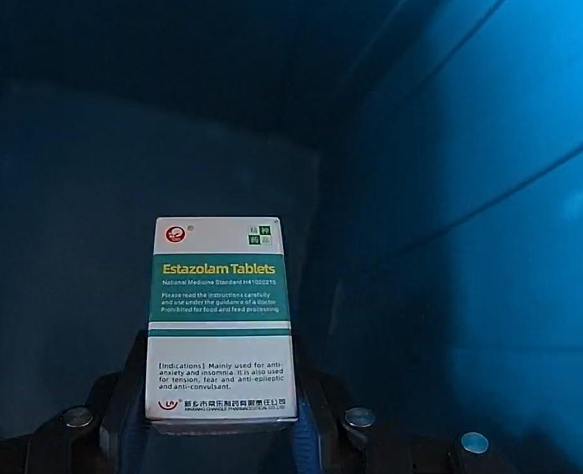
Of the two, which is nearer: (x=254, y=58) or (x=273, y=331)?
(x=273, y=331)

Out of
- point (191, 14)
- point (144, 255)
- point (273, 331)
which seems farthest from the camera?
point (144, 255)

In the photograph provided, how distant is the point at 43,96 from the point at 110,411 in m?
0.31

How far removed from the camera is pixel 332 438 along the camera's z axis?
0.238 feet

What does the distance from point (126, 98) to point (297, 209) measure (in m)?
0.17

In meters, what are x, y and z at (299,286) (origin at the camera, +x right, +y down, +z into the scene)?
(0.007, 0.038, 0.300)

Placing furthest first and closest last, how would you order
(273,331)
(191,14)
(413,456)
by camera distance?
(191,14)
(273,331)
(413,456)

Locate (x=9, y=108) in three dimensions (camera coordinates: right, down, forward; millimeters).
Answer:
(-239, -114, 260)

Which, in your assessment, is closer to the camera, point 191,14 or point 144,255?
point 191,14

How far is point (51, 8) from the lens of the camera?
19.5cm

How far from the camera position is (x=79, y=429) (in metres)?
0.06

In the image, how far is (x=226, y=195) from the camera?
0.985ft

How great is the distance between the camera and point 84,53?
238 mm

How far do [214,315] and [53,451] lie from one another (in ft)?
0.17

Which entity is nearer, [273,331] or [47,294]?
[273,331]

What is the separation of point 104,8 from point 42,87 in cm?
12.1

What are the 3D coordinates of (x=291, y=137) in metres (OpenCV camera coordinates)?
(0.001, -0.082, 0.318)

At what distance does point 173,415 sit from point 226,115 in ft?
0.85

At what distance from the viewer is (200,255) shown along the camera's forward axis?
106mm

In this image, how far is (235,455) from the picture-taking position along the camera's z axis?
250 mm

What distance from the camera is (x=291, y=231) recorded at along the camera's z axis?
1.015ft

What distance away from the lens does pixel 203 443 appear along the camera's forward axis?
0.809 ft
